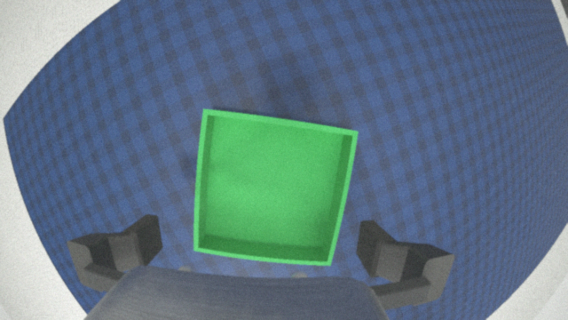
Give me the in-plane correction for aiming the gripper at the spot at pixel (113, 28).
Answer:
17.3 centimetres to the left, 17.4 centimetres up.
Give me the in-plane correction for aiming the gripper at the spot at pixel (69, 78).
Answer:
24.0 centimetres to the left, 12.5 centimetres up.
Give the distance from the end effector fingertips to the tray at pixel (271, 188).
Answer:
10.3 centimetres.
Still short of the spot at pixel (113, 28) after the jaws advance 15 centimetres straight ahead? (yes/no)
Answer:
No.
